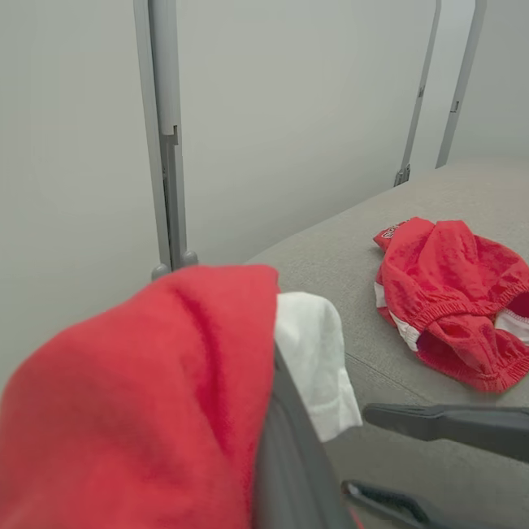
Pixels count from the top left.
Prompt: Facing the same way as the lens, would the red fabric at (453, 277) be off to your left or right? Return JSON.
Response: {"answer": "right"}

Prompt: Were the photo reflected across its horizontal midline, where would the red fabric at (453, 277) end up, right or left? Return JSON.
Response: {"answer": "right"}

